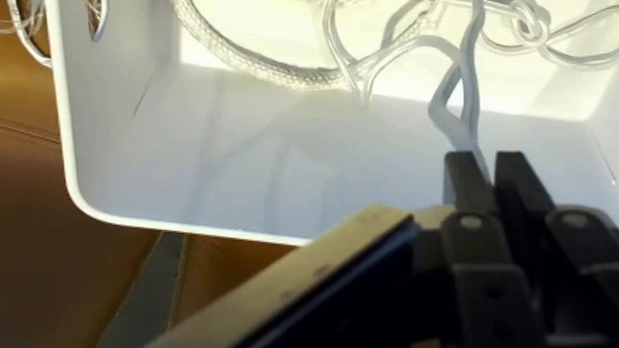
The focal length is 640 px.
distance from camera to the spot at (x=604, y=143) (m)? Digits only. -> 0.484
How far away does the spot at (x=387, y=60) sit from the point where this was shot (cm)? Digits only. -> 48.2
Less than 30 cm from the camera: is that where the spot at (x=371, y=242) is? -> yes
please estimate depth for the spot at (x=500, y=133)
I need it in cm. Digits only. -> 49.3
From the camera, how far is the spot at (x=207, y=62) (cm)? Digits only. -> 49.3
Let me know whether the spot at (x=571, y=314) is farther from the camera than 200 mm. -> no
